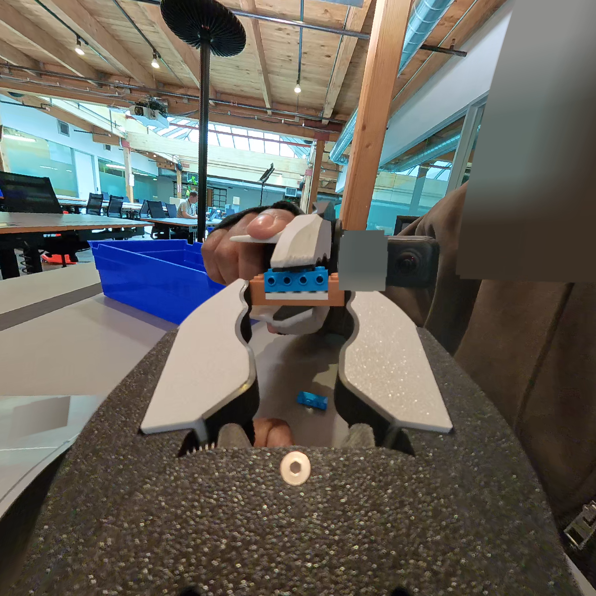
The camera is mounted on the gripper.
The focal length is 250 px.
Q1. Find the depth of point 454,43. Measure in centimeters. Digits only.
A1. 293.5

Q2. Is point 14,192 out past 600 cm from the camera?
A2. no

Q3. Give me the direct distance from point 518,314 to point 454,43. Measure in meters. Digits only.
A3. 4.355

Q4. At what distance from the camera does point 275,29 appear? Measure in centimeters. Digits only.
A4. 341.9

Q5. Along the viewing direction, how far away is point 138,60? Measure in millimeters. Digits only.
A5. 4666

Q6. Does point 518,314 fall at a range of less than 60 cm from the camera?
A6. yes

